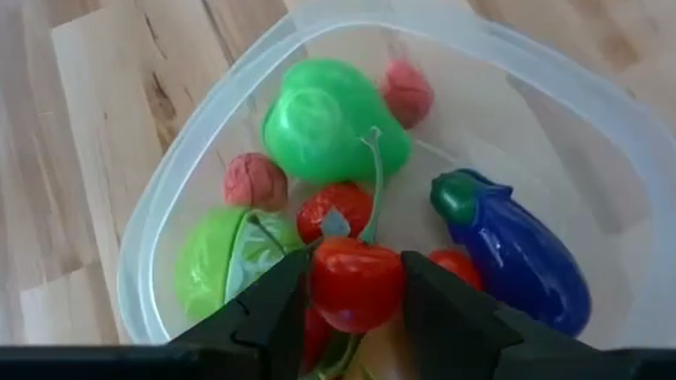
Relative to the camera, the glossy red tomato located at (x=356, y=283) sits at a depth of 9.3 centimeters.
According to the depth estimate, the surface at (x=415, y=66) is 17.2 centimeters from the camera.
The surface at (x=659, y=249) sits 14.5 centimeters from the camera.
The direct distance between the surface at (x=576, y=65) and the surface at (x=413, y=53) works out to 6.6 centimeters.
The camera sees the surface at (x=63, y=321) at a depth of 15.3 centimeters.
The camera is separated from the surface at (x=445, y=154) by 16.3 centimeters.
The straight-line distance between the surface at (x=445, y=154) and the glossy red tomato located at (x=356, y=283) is 8.8 centimeters.
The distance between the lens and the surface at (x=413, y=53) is 17.3 centimeters.
